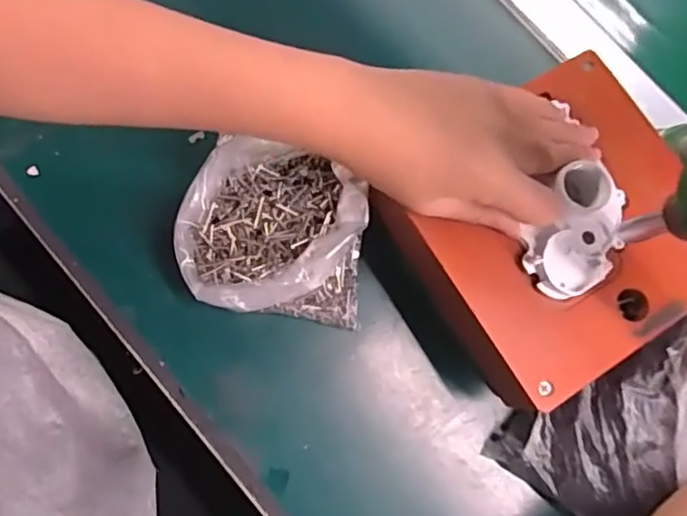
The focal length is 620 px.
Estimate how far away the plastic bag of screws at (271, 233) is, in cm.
37.8
